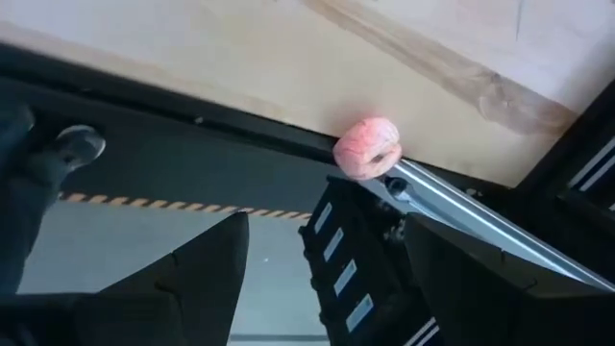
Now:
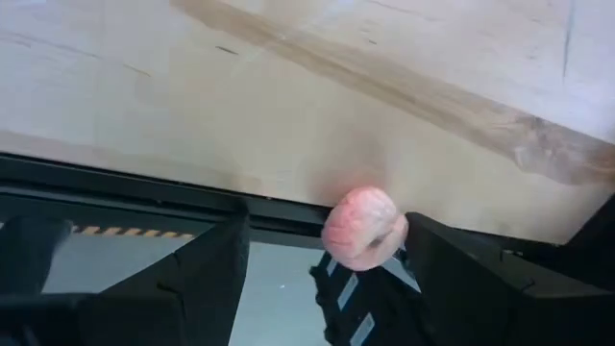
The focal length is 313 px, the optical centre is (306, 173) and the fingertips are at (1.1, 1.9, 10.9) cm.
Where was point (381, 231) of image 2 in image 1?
[385, 150]
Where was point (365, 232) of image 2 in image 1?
[374, 147]
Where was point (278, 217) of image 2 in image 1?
[293, 141]
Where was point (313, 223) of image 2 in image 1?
[322, 149]
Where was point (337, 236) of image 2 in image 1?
[352, 147]
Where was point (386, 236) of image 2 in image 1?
[387, 155]
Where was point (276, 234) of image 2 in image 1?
[289, 157]
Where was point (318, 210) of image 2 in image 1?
[327, 138]
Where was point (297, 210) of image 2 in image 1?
[309, 137]
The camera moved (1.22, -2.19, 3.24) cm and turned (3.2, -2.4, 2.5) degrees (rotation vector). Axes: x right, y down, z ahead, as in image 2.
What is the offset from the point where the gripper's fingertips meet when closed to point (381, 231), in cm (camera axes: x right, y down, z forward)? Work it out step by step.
Match in image 1: (385, 150)
Lens distortion: small
Corrected for the turn = (385, 150) rotated by (-3.2, 2.4, -2.5) degrees = (398, 164)
Disparity in y = 164 - 231 = -67 px
Pixels from centre = 164 - 173 = -9 px
Depth = (focal length * move down - pixels from centre * move ahead) / disparity = (313 * (-2.19) - (-9) * 3.24) / (-67) = (-685.47 - (-29.16)) / (-67) = -656.31 / (-67) = 9.8 cm
Right of the camera = (x - centre x) * depth / focal length = (381 - 306) * 9.8 / 313 = 2.3 cm
Down from the camera = (y - centre y) * depth / focal length = (231 - 173) * 9.8 / 313 = 1.8 cm
From the fingertips = (right, down, depth) - fingertips = (2.3, 1.8, 9.8) - (1.1, 1.9, 10.9) = (1.2, -0.1, -1.1) cm
Between the fingers? yes
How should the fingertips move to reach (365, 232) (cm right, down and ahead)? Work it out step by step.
Match in image 1: (374, 147)
Lens distortion: small
Corrected for the turn = (374, 147) rotated by (-3.2, 2.4, -2.5) degrees = (387, 161)
Disparity in y = 161 - 232 = -71 px
Pixels from centre = 161 - 173 = -12 px
Depth = (focal length * move down - pixels from centre * move ahead) / disparity = (313 * (-2.19) - (-12) * 3.24) / (-71) = (-685.47 - (-38.88)) / (-71) = -646.59 / (-71) = 9.1 cm
Right of the camera = (x - centre x) * depth / focal length = (365 - 306) * 9.1 / 313 = 1.7 cm
Down from the camera = (y - centre y) * depth / focal length = (232 - 173) * 9.1 / 313 = 1.7 cm
From the fingertips = (right, down, depth) - fingertips = (1.7, 1.7, 9.1) - (1.1, 1.9, 10.9) = (0.6, -0.2, -1.8) cm
Between the fingers? yes
